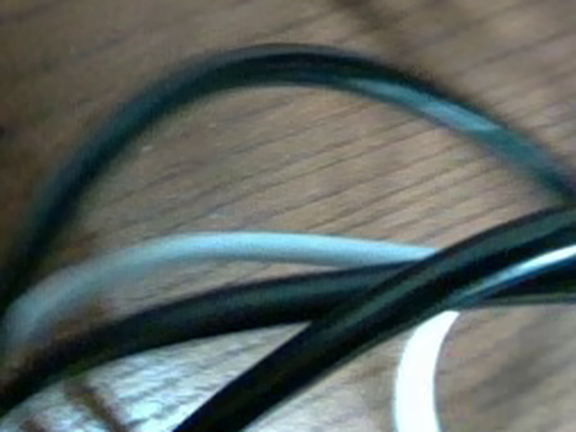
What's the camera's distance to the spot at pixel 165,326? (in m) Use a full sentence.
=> The depth of the spot at pixel 165,326 is 0.115 meters.
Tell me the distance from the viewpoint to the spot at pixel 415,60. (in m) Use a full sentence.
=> The spot at pixel 415,60 is at a depth of 0.134 meters.
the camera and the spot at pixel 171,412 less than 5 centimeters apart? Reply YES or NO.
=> NO
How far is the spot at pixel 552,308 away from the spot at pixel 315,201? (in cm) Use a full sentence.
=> In the real scene, the spot at pixel 552,308 and the spot at pixel 315,201 are separated by 5.5 centimeters, point to point.
